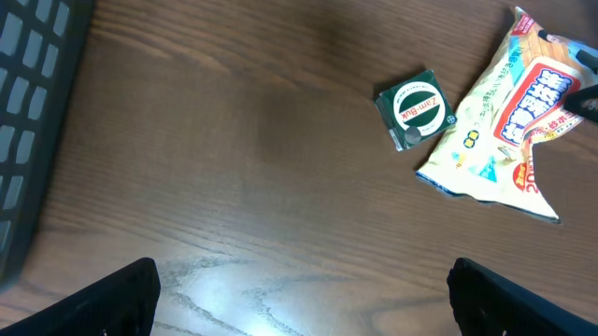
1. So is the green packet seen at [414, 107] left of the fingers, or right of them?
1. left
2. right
2. right
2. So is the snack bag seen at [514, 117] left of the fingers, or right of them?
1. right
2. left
1. right
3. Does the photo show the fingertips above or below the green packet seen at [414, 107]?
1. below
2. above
1. below
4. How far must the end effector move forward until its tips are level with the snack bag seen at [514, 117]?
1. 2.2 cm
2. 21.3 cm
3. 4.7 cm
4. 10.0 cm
2. 21.3 cm
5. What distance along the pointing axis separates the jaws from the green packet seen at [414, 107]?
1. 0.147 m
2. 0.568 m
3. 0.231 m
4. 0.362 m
3. 0.231 m
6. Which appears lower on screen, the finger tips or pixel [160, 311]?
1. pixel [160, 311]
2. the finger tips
1. pixel [160, 311]
